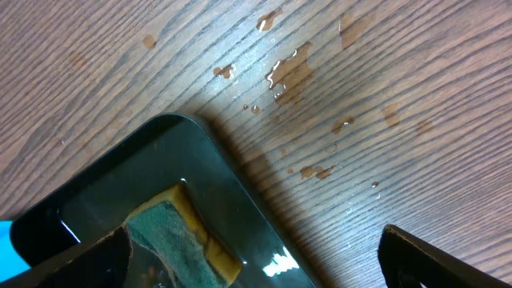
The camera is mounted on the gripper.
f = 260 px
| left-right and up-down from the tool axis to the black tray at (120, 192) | 11.7 centimeters left, then 6.2 centimeters down |
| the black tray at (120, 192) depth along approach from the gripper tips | 11.4 centimeters |
